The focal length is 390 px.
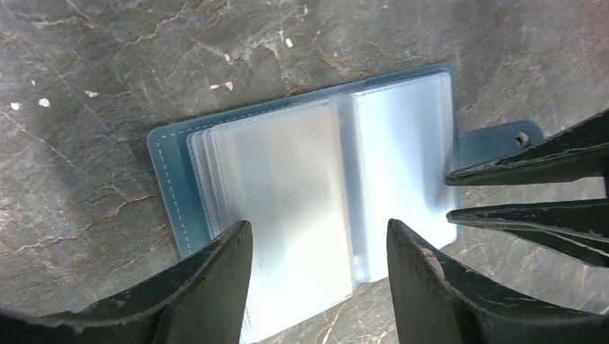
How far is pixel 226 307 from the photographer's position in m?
0.108

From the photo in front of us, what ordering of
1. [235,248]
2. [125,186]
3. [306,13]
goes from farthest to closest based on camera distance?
[306,13] > [125,186] > [235,248]

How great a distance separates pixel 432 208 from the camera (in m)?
0.203

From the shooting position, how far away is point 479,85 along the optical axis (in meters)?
0.227

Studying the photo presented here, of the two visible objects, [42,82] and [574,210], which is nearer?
[42,82]

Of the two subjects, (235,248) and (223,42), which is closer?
(235,248)

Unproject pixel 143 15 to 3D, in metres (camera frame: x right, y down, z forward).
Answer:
(-0.054, -0.053, 0.136)

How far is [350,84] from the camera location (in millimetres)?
180

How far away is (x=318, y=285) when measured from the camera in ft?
0.584

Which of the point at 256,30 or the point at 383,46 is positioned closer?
the point at 256,30

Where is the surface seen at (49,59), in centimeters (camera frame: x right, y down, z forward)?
(-7.9, -3.5, 12.5)

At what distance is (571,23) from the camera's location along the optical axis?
263 mm

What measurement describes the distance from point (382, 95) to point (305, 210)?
0.062m

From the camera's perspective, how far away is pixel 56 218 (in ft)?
0.440

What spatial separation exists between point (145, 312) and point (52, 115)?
89 millimetres

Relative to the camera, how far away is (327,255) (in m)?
0.176

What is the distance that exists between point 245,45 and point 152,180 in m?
0.063

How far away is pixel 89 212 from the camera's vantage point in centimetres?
13.9

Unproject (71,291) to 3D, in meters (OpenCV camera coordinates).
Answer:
(-0.082, 0.042, 0.140)

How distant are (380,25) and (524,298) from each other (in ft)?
0.473

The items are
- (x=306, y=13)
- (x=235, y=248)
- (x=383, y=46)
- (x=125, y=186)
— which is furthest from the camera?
(x=383, y=46)

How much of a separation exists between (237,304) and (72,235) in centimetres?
6.4

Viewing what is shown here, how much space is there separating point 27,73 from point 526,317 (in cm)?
14.6
